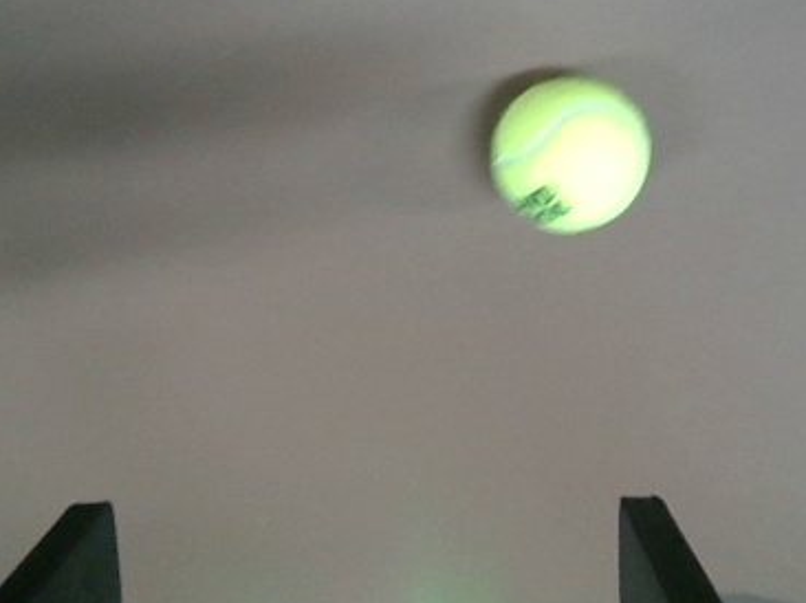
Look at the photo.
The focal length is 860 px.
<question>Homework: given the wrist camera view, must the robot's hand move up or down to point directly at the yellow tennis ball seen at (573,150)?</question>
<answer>up</answer>
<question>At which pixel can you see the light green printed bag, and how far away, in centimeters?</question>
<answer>Light green printed bag not found</answer>
